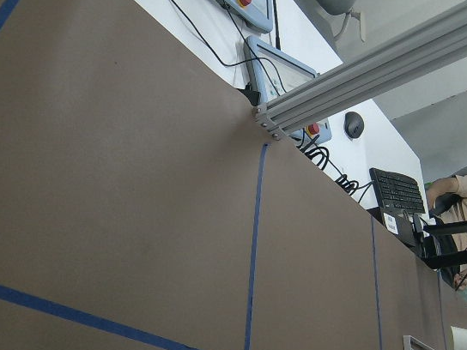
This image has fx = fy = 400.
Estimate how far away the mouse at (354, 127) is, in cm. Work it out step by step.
Actual span ≈ 8.9 cm
Edge pixels: (354, 111), (354, 138)
Span in the image = 138 − 111 = 27 px
Distance from the camera = focal length × actual span / span in the image = 400 × 8.9 / 27 = 131.9 cm
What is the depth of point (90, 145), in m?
0.41
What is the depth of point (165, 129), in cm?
50.2
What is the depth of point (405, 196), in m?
1.42
